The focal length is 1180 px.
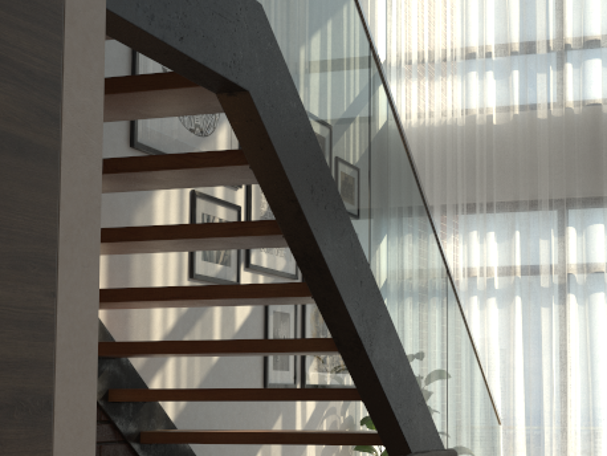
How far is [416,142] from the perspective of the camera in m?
7.95

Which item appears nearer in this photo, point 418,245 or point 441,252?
point 418,245

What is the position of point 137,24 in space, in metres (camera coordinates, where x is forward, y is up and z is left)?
(2.68, 0.45, 0.37)

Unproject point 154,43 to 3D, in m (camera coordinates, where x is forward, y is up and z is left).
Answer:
(2.80, 0.43, 0.34)

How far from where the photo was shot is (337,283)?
3773mm

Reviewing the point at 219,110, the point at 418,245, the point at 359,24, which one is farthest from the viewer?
the point at 418,245

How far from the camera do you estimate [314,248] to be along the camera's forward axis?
3.65 meters

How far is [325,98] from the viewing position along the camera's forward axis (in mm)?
3876

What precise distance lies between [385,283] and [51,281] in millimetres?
2438

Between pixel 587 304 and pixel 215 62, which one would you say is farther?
pixel 587 304

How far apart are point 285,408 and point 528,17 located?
325cm

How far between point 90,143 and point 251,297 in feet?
6.10

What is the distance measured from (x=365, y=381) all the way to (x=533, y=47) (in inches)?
169

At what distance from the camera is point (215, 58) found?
9.95ft

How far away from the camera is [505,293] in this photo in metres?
7.57

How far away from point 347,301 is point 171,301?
2.19 feet

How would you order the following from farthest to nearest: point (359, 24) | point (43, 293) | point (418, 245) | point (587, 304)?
point (587, 304) > point (418, 245) > point (359, 24) > point (43, 293)

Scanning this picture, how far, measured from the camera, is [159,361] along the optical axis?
5.14 meters

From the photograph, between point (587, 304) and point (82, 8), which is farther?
point (587, 304)

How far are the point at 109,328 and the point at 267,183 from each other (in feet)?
5.10

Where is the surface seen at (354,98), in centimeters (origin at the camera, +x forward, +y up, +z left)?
(414, 45, -18)

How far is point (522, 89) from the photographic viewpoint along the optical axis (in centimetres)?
770

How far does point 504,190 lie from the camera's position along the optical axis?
25.1 ft
